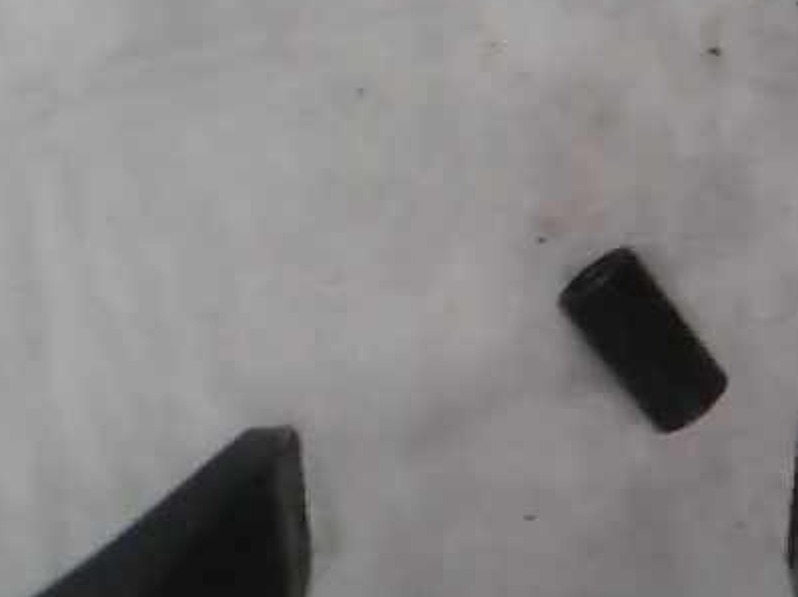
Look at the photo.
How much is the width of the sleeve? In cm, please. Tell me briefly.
I'd put it at 1.8 centimetres.
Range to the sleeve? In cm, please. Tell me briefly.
Its depth is about 18.8 centimetres.
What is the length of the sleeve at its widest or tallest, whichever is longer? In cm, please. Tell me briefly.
Around 3.7 centimetres long.
